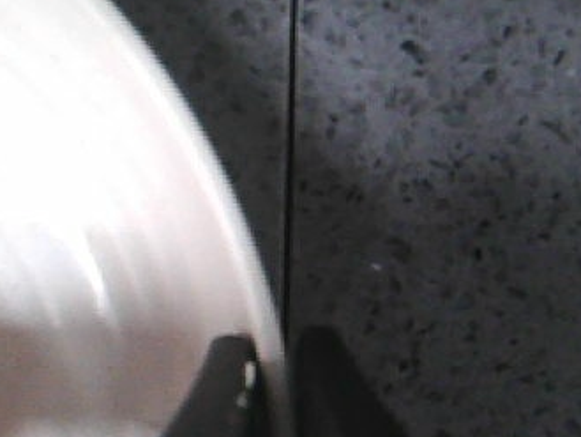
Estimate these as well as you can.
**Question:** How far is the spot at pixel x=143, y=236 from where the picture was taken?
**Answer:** about 130 millimetres

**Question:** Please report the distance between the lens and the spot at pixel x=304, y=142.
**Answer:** about 139 millimetres

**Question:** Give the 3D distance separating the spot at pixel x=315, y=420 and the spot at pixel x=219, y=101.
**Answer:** about 61 millimetres

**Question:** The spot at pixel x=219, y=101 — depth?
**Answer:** about 138 millimetres

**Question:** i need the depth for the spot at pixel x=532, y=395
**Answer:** about 142 millimetres

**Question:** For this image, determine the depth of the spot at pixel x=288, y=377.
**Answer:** about 101 millimetres

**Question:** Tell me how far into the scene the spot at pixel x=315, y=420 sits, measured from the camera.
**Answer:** about 94 millimetres

